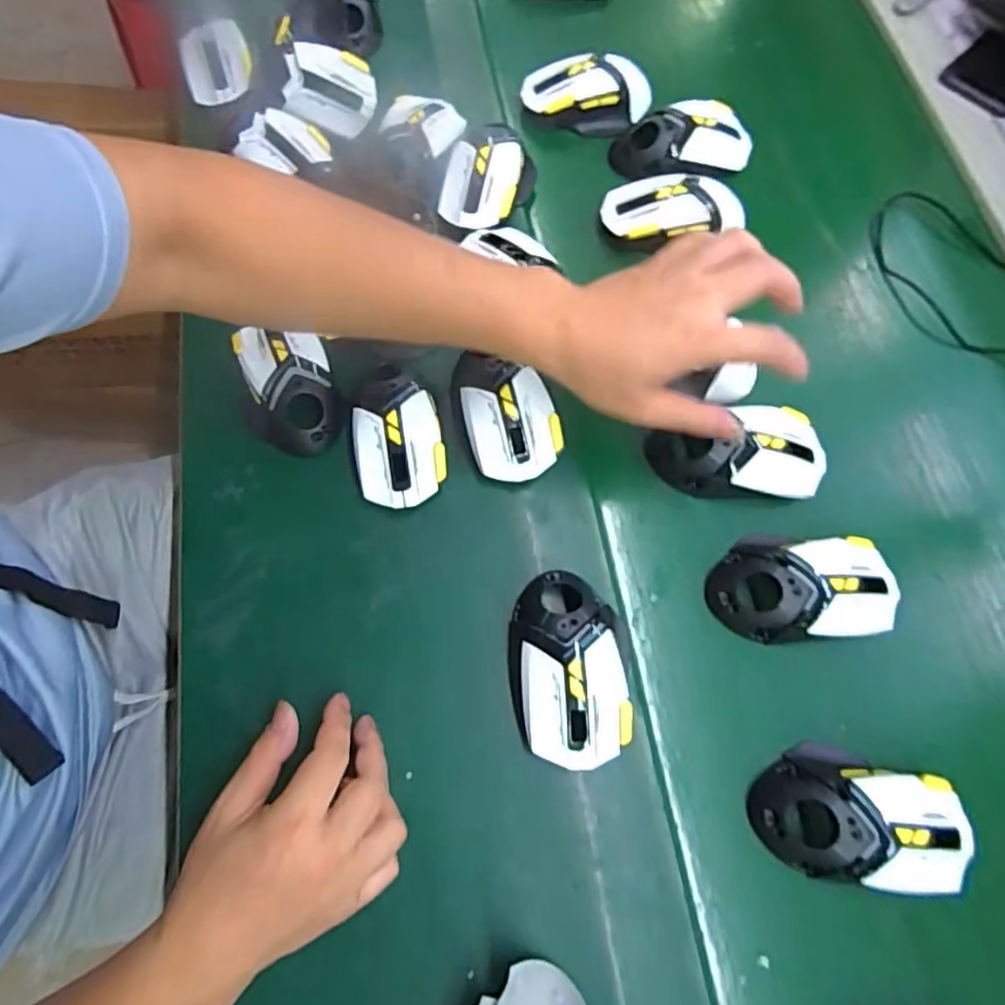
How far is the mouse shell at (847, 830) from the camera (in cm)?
37.1
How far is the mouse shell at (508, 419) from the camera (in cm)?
45.4
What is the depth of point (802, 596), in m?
0.400
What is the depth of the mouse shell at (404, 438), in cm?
44.7
